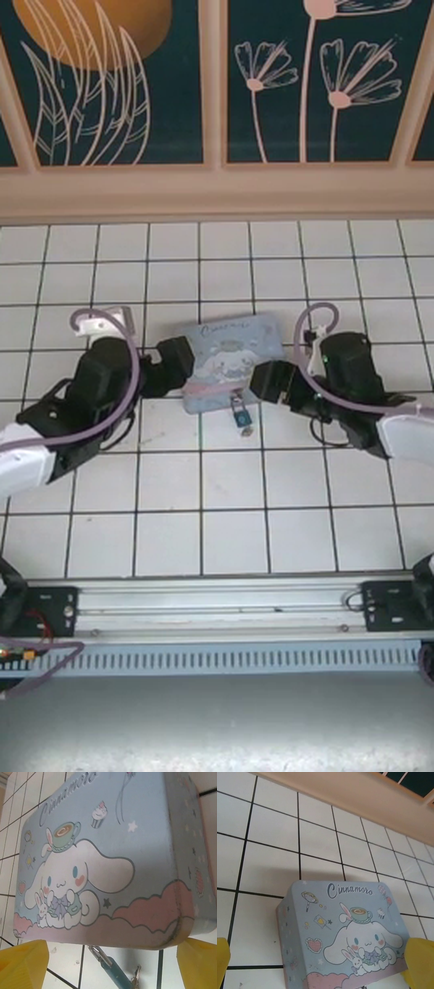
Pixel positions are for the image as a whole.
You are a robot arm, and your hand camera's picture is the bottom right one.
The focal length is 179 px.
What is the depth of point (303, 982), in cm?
17.9
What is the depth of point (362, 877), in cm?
39.9
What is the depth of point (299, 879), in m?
0.32
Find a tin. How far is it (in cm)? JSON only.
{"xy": [347, 926], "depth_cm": 21.9}
